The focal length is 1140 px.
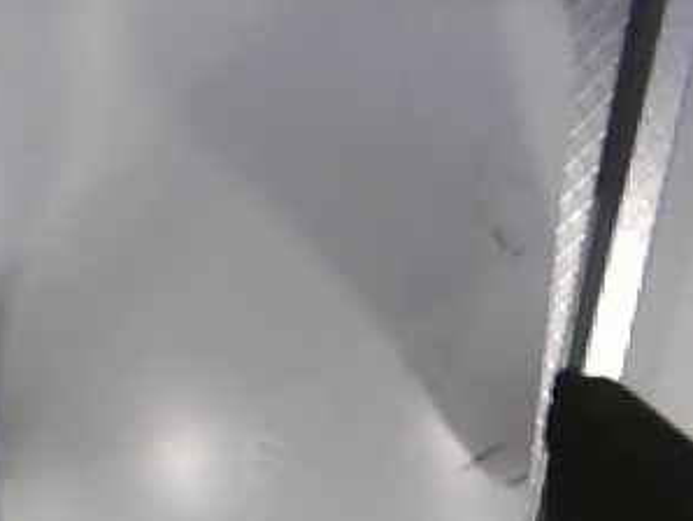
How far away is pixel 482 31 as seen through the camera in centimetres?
11.3

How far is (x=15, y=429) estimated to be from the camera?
0.128 metres

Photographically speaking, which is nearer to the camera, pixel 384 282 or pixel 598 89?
pixel 384 282

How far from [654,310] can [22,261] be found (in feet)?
0.324

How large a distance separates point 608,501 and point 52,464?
0.062 m

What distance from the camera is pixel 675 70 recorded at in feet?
0.464

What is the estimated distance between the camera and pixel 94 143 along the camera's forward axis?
0.115 metres

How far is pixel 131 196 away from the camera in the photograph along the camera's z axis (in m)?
0.117

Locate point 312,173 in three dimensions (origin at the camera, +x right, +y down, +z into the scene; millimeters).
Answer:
(-3, -9, 117)

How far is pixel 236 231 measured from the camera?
11.8 centimetres

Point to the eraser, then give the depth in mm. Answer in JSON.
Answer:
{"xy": [259, 282], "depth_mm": 121}

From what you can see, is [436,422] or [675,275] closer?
[436,422]

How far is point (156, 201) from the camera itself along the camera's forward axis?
11.7cm

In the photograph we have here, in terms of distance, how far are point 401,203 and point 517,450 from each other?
33 mm

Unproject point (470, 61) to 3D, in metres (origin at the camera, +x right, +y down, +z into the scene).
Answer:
(0.012, -0.020, 0.114)

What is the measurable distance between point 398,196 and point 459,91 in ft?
0.040

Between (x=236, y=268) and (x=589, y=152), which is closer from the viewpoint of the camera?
(x=236, y=268)

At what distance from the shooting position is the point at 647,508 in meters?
0.097
